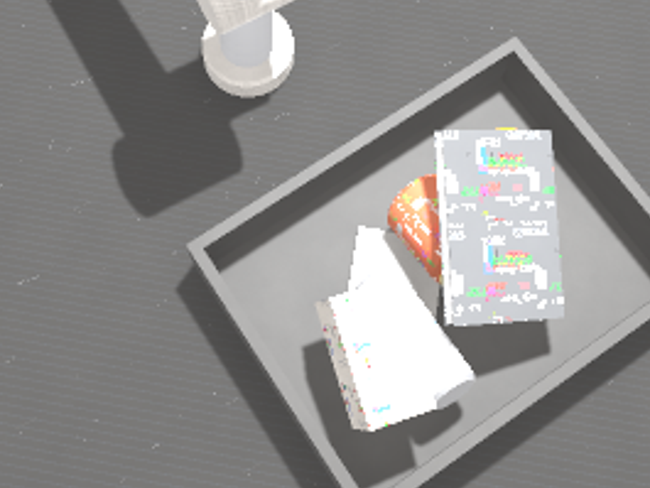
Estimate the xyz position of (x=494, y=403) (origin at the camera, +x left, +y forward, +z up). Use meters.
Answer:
(-0.164, 1.044, -0.153)

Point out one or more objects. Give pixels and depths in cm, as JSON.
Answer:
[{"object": "box", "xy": [376, 356], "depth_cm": 93.7}, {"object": "book", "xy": [499, 226], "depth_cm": 97.7}]

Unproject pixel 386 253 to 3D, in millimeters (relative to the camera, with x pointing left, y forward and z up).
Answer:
(-62, 1071, -9)

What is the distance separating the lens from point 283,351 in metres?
1.052

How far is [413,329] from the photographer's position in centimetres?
98.5

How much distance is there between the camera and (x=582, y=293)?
1.074 m

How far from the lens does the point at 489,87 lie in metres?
1.131

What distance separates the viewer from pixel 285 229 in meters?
1.085

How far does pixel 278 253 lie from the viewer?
107.8cm

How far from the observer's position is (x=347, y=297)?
0.938 meters

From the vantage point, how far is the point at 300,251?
1.079 meters
